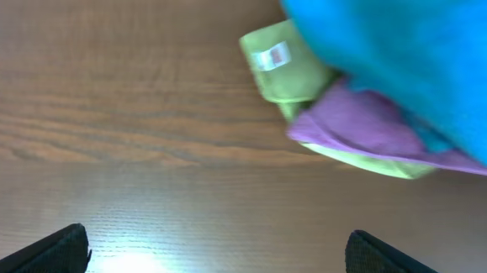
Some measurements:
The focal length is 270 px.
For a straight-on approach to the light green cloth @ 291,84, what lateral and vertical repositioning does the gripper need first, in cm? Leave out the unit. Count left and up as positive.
(-7.5, 1.8)
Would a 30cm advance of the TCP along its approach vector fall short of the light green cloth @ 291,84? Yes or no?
no
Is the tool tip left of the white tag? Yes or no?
yes
